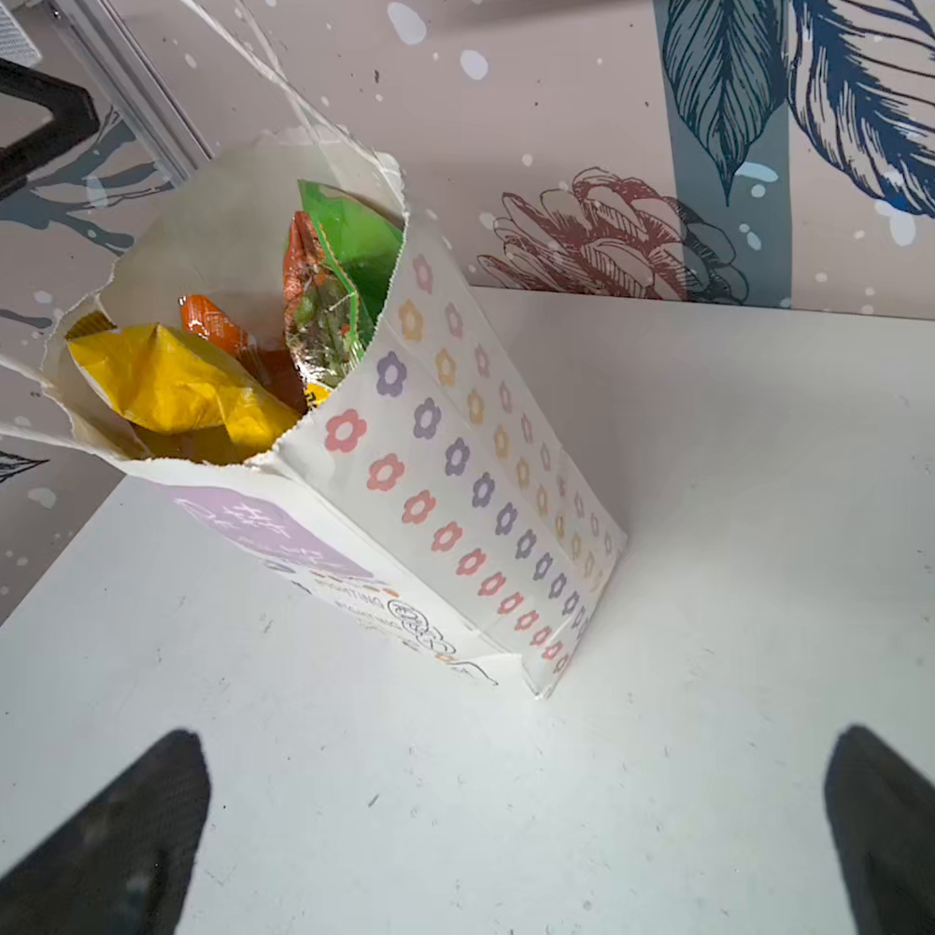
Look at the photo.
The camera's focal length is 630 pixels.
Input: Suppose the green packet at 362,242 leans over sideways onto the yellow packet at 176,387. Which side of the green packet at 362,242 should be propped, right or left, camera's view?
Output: left
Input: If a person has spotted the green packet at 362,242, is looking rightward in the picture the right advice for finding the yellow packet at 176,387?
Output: no
